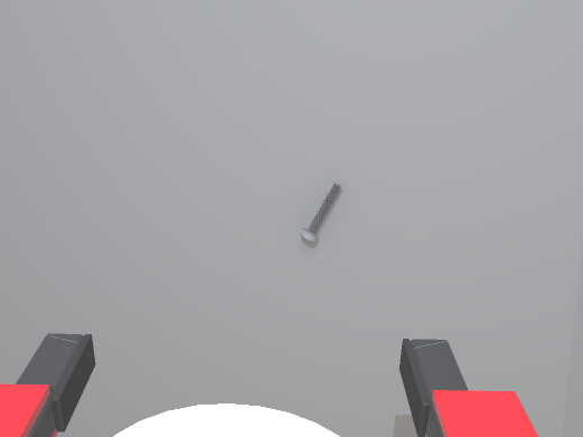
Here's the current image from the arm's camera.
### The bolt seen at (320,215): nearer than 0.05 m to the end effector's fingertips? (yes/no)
No.

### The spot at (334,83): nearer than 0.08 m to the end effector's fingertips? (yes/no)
No.

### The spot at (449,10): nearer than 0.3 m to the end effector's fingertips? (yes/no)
Yes.

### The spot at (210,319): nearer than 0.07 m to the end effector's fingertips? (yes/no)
No.

